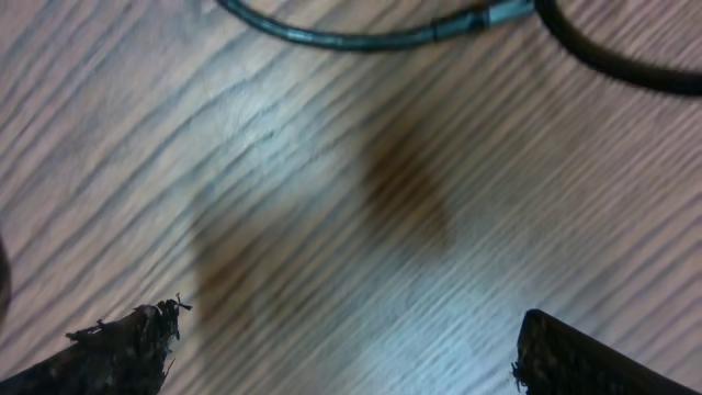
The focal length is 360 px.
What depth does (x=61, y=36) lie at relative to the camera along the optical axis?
111 millimetres

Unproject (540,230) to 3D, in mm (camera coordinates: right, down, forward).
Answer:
(69, 13, 127)

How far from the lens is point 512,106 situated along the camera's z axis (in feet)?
0.390

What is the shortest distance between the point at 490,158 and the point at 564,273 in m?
0.052

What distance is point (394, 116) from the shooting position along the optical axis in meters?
0.118

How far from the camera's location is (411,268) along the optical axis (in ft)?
0.420

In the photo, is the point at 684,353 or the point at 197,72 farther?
the point at 684,353

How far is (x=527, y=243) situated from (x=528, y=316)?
4.1 centimetres

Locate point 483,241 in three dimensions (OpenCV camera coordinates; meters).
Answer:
(0.048, 0.017, 0.127)

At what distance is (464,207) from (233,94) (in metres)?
0.087

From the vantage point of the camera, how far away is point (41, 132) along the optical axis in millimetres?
116

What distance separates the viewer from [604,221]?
0.127m

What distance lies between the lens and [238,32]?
0.368ft

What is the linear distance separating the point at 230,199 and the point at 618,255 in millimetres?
141

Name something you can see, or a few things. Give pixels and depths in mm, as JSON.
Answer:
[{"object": "plug joint", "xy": [373, 40], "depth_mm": 114}]

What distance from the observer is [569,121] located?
12.0cm
